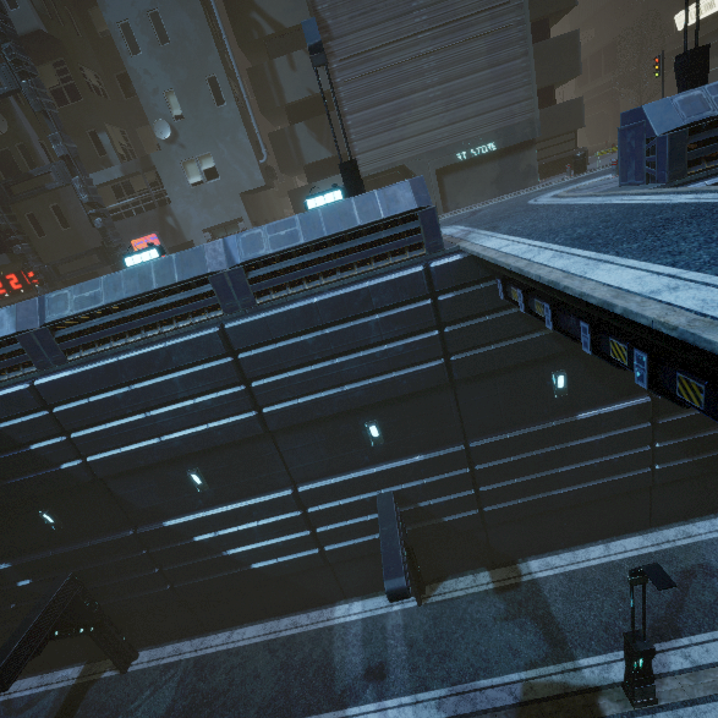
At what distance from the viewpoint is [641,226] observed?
707 centimetres

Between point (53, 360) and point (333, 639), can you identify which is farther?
point (333, 639)

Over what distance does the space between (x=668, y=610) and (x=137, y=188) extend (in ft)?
97.5

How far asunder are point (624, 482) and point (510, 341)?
23.0 feet

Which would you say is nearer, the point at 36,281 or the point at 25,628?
the point at 25,628

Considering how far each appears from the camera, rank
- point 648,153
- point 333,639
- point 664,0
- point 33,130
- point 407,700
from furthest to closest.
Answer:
point 664,0, point 33,130, point 333,639, point 407,700, point 648,153

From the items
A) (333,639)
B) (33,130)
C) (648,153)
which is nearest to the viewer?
(648,153)

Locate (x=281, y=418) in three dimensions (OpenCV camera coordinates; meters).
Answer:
(-2.39, 1.88, 12.17)

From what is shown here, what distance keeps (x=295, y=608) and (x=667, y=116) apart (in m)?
20.2

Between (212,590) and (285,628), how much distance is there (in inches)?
128

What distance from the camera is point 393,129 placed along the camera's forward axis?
19.2 m

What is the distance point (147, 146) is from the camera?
24661 mm

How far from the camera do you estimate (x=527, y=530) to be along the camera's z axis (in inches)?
563

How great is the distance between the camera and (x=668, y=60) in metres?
33.2

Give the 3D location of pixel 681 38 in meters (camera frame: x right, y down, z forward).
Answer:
(25.70, -25.44, 31.32)

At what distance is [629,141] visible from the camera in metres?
11.2

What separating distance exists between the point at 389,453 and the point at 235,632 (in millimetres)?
10267

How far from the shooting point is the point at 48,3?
65.7ft

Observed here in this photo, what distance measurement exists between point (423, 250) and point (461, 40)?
1368 cm

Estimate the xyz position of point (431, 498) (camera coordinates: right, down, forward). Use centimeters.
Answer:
(254, 492, 1360)

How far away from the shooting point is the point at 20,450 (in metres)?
12.5

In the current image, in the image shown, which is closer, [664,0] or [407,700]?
[407,700]

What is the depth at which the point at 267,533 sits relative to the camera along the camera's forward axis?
13846 mm
